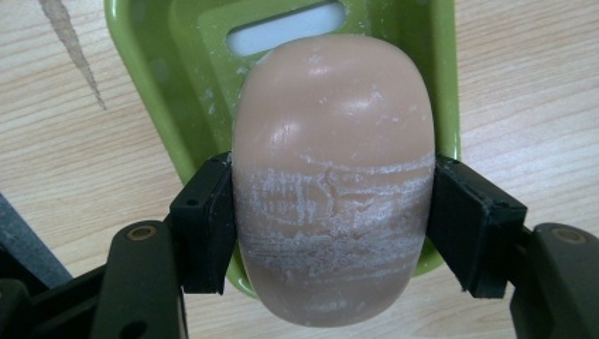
Prompt: For my depth test, please say which of the point at (x=372, y=117) and the green soap dish @ (x=180, y=91) is the farther object.
Response: green soap dish @ (x=180, y=91)

Prompt: closer one? the point at (x=499, y=280) / the point at (x=106, y=115)
Response: point at (x=499, y=280)

Prompt: How far back from the lens is the point at (x=271, y=286), in cm? Digits only.
Response: 8.1

